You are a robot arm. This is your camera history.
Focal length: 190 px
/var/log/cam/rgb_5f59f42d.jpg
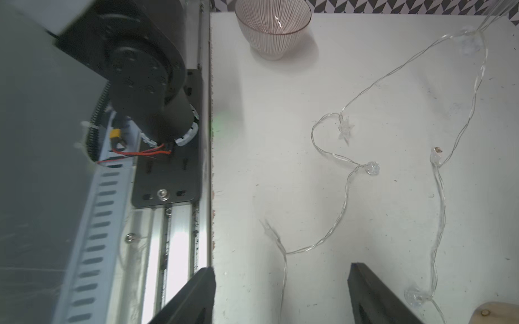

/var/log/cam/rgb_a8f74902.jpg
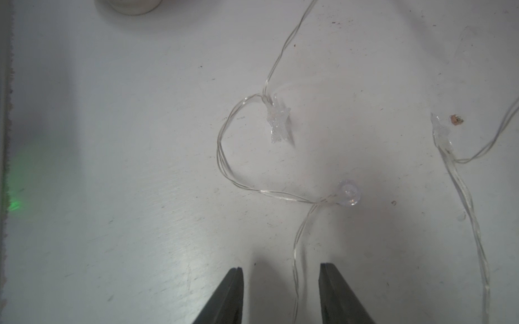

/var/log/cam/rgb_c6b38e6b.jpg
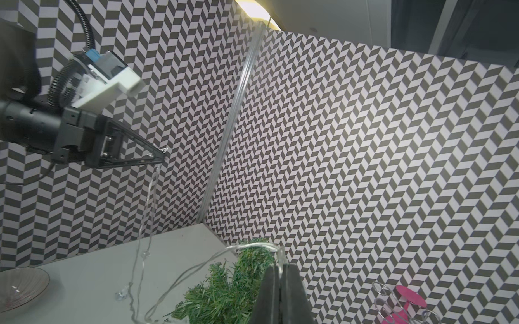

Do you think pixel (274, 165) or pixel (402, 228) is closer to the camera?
pixel (402, 228)
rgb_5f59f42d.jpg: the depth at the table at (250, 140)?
25.4 cm
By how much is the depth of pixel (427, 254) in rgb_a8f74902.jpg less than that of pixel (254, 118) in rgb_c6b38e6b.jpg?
71.9 cm
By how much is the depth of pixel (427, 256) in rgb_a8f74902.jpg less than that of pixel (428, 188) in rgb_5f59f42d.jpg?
12.4 cm
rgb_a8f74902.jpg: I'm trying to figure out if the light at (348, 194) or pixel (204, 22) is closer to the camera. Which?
the light at (348, 194)
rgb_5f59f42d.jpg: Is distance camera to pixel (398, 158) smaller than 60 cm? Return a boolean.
true
